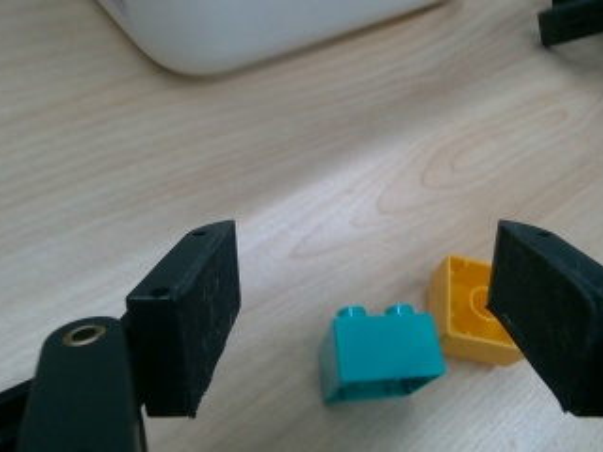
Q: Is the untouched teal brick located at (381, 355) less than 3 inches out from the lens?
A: No.
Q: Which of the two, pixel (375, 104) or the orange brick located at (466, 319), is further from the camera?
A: pixel (375, 104)
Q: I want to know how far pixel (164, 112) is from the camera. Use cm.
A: 20.2
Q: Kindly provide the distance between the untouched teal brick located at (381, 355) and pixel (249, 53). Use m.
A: 0.161
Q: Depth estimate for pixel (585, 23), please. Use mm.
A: 257
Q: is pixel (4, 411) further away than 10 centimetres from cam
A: No.
